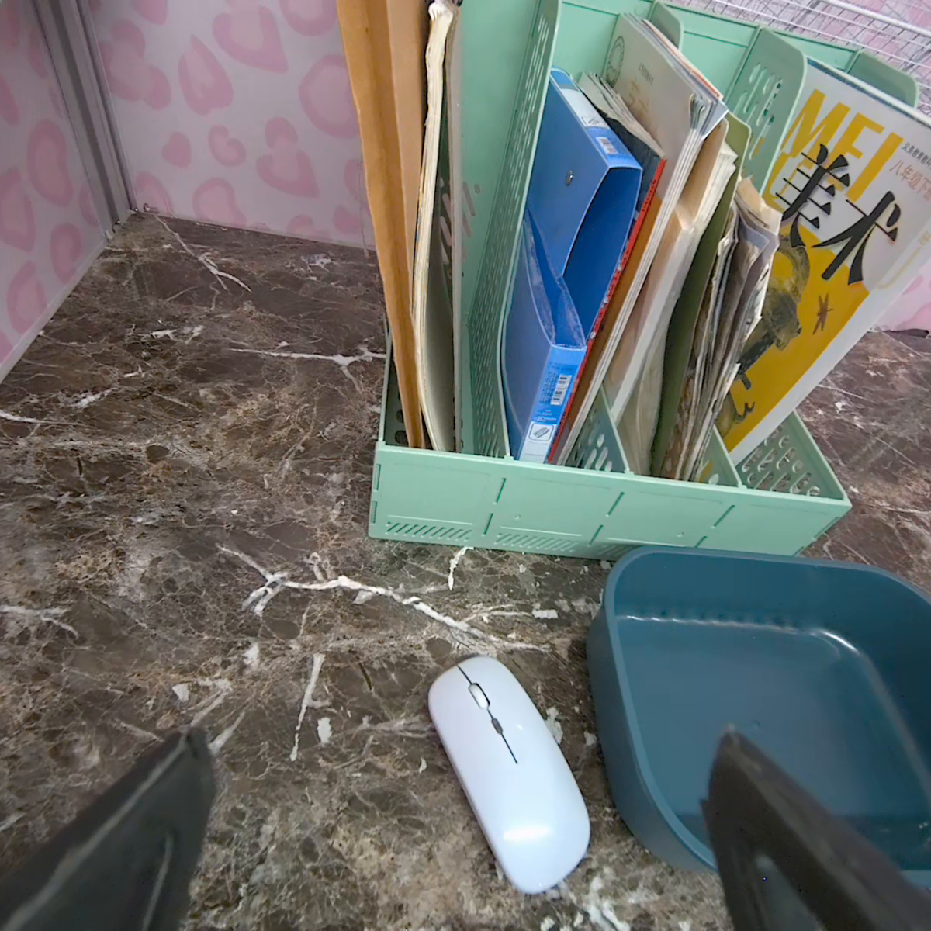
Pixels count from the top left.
Q: Jaw opening for the white mouse at [505, 754]?
A: ~5.5 centimetres
